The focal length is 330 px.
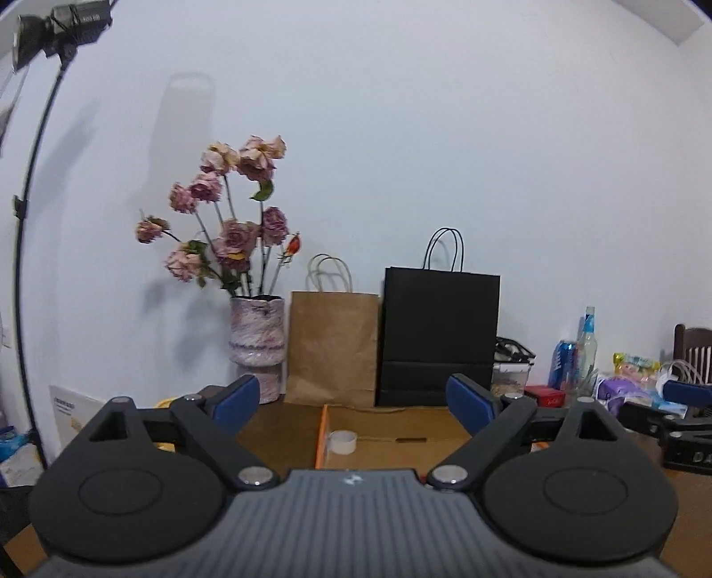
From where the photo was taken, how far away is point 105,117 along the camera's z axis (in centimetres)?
78.1

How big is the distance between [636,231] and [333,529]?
3.943 feet

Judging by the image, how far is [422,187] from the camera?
0.784 meters

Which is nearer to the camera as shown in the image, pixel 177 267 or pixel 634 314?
pixel 177 267

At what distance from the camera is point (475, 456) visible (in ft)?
0.217

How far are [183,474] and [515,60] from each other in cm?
118.3

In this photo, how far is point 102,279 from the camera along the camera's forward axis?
31.83 inches

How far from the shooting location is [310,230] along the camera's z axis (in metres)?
0.794

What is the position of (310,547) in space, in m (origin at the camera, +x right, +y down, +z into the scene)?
(-0.007, 0.039, 0.040)

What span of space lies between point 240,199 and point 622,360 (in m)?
1.170

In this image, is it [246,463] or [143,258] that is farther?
[143,258]

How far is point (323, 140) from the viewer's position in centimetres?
78.2

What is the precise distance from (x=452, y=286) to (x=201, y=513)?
691mm

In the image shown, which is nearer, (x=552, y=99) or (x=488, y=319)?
(x=488, y=319)

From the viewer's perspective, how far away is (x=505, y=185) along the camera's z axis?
780 millimetres

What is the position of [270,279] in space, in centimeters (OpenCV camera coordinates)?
(-20.6, -4.2, 79.7)

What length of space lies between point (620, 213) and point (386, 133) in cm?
77.3

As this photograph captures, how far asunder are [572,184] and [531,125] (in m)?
0.210

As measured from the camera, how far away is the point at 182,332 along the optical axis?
2.670 ft

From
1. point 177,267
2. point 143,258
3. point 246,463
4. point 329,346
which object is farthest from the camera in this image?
point 143,258

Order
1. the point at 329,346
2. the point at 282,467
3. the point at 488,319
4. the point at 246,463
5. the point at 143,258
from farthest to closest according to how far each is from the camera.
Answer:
1. the point at 143,258
2. the point at 329,346
3. the point at 488,319
4. the point at 282,467
5. the point at 246,463

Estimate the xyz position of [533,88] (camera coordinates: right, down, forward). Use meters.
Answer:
(0.552, -0.642, 0.761)

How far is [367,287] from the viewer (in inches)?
31.43
